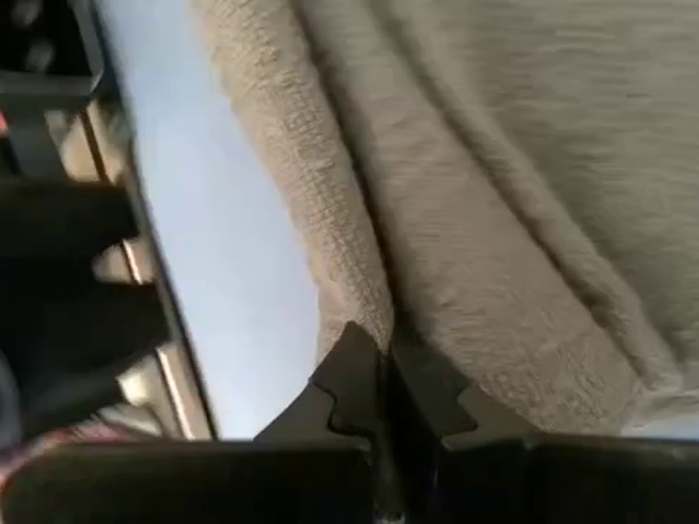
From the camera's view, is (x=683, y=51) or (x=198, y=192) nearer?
(x=683, y=51)

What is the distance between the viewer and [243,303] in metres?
0.18

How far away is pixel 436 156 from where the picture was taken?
4.49 inches

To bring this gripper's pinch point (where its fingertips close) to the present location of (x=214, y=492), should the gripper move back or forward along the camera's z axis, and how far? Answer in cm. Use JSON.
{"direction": "back", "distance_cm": 7.5}

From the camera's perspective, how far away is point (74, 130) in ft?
0.70

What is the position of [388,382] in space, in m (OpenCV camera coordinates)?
(0.007, 0.021, 0.084)

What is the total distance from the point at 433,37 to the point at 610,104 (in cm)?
4.3

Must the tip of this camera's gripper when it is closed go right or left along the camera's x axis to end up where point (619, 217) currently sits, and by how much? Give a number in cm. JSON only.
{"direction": "right", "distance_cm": 5.7}

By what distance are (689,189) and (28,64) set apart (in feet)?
0.76

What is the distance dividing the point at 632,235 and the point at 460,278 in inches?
1.59

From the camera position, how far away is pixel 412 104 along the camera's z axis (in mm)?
115

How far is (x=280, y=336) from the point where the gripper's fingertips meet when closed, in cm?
6.8

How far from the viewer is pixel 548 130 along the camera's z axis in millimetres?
112

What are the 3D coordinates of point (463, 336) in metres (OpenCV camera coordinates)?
(0.026, 0.017, 0.108)

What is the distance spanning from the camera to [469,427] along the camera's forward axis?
6.2cm

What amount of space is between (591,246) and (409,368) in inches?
2.38

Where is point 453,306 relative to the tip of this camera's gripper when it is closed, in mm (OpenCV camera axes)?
(19, -9, 0)

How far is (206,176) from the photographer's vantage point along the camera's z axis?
17.4 centimetres

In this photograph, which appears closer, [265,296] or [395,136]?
[395,136]

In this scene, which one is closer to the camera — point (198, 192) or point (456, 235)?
point (456, 235)

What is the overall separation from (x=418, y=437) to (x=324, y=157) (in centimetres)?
6.7

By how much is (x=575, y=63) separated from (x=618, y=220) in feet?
0.12

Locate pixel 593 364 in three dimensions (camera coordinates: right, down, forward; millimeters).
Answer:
(56, 24, 111)

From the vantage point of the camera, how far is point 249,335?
0.588 ft

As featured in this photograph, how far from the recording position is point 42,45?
0.19 metres
